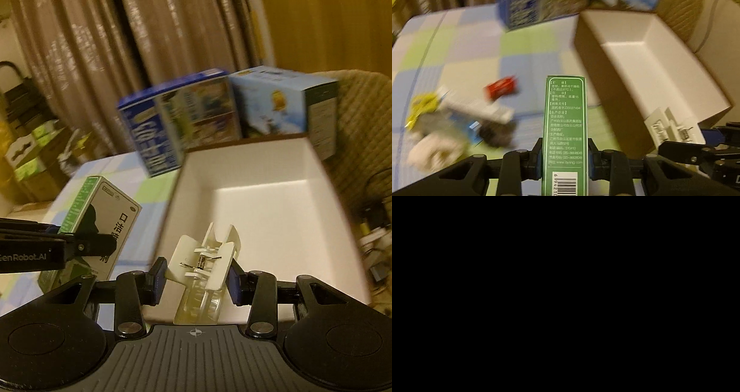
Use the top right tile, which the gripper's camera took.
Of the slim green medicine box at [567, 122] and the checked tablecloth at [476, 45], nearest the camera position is the slim green medicine box.
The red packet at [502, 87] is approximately 34mm in width.
